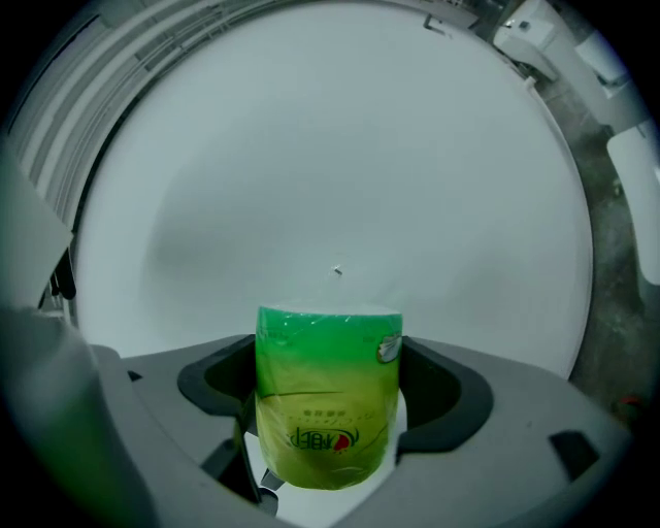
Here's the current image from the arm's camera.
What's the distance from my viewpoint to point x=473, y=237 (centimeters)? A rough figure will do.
Roughly 17 centimeters.
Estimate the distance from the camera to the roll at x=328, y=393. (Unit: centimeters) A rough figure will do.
Roughly 5 centimeters.
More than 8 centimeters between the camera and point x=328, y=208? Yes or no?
yes
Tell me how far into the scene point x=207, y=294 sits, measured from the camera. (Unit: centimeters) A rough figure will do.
16 centimeters.
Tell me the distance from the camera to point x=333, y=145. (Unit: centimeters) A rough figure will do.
I'd estimate 18 centimeters.
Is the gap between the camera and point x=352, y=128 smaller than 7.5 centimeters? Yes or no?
no
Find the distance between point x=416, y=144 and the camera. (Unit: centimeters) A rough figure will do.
It's about 18 centimeters away.
